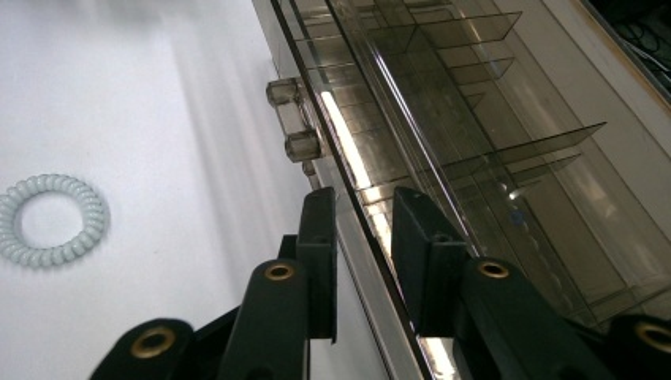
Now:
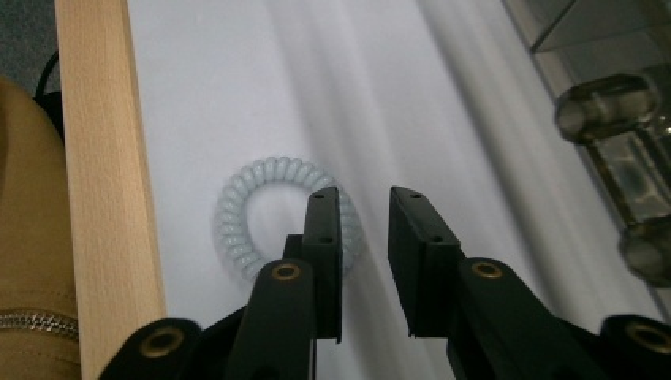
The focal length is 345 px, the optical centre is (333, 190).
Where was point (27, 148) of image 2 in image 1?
out of view
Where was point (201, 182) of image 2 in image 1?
out of view
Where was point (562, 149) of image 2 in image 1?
[281, 168]
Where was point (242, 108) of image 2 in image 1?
[34, 141]
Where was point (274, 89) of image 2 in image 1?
[63, 127]
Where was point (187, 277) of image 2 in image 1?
out of view
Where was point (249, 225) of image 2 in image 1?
[19, 223]
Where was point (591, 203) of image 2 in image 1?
[293, 204]
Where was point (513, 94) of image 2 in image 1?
[252, 130]
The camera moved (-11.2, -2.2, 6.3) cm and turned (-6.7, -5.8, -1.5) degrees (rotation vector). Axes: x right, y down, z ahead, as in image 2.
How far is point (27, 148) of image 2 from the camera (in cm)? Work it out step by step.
Same point in image 1: out of view, so can't triangulate
Estimated depth ≈ 17.2 cm
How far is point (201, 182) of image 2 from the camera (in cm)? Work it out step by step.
Same point in image 1: out of view, so can't triangulate
Estimated depth ≈ 13.3 cm
